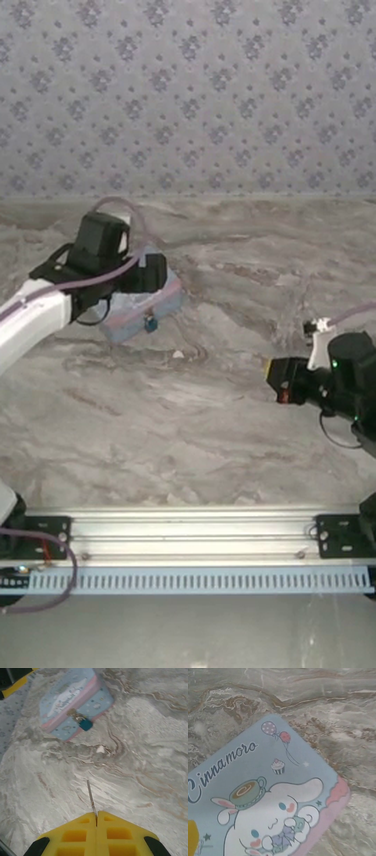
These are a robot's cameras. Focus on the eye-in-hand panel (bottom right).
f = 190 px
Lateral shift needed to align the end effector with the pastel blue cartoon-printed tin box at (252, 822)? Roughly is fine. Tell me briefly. It comes to 34 mm to the left.
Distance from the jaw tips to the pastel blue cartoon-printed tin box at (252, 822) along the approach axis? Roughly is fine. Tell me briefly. 59 mm from the fingertips.
